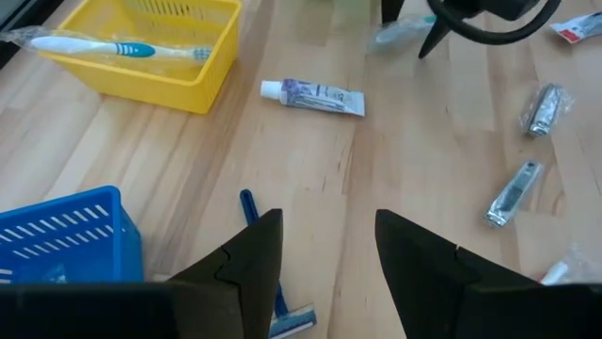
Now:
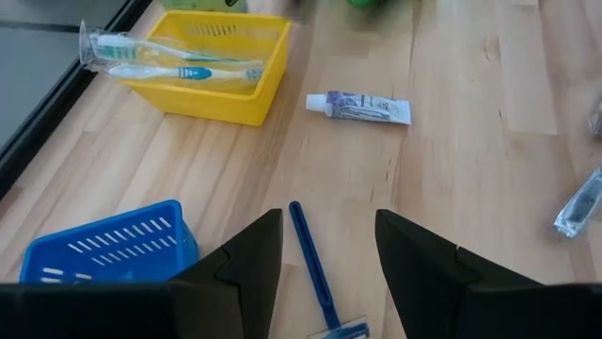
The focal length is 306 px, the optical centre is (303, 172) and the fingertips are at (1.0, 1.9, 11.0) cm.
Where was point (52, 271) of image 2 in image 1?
out of view
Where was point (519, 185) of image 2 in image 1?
[460, 176]
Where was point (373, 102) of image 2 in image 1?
[329, 92]
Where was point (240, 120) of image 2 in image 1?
[183, 106]
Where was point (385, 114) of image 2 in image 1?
[339, 104]
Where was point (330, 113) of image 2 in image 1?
[285, 101]
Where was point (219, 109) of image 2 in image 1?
[163, 91]
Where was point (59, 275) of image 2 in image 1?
out of view
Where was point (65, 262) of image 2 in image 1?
out of view
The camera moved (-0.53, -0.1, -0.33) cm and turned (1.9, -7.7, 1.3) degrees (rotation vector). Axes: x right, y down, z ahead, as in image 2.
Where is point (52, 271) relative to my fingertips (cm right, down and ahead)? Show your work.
Match in image 1: out of view, so can't triangulate
Estimated depth ≈ 21.8 cm
Right of the camera ≈ -18.2 cm
Down from the camera ≈ 7.2 cm
Offset = (right, down, depth) - fingertips = (-18.2, 7.2, 21.8) - (1.0, 1.9, 11.0) = (-19.2, 5.3, 10.8) cm
Between the fingers? no
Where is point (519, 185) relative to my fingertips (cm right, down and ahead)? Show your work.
Match in image 1: (460, 176)
Lens distortion: small
With the camera's turn undone = (460, 176) rotated by (-1.9, 7.7, -1.3) degrees = (516, 183)
Parallax in x = 516 - 519 = -3 px, too small to triangulate
Estimated depth ≈ 25.0 cm
Right of the camera ≈ 17.9 cm
Down from the camera ≈ 1.0 cm
Offset = (right, down, depth) - fingertips = (17.9, 1.0, 25.0) - (1.0, 1.9, 11.0) = (16.9, -0.9, 14.0) cm
Between the fingers? no
